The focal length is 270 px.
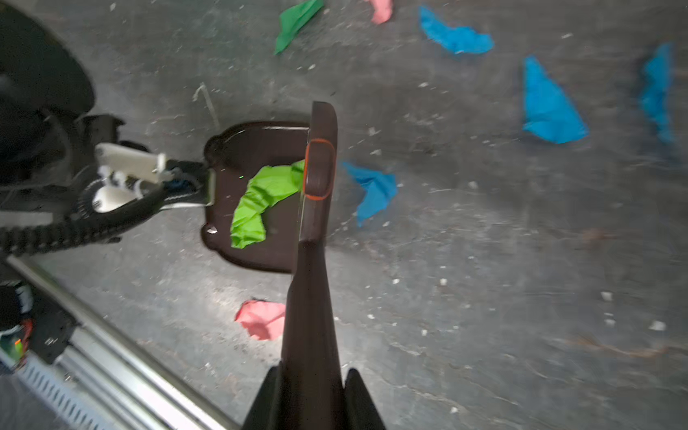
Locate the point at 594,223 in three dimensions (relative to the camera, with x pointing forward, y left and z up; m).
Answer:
(0.309, -0.252, -0.009)

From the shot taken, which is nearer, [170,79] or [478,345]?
[478,345]

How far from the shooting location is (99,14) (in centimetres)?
38.7

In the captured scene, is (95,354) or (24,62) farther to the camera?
(95,354)

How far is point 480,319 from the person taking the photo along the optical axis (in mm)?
306

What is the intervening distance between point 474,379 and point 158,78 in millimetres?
533

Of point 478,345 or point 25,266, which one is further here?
point 25,266

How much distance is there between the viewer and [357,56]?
0.347 m

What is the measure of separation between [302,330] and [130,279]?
1.225 ft

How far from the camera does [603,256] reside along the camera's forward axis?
30.5cm

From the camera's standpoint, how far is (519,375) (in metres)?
0.298

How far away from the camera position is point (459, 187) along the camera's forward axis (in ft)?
1.057

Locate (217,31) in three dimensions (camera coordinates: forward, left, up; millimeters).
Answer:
(367, 176, 236)

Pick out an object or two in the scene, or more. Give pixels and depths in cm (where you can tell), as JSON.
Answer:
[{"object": "orange-outlined panel", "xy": [319, 169], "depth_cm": 14.9}, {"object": "dustpan", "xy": [268, 250], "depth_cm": 33.0}, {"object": "brush", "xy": [309, 300]}]

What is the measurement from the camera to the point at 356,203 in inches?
12.95

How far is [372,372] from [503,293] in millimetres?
163

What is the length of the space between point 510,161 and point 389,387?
267 millimetres

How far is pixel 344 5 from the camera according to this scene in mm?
355
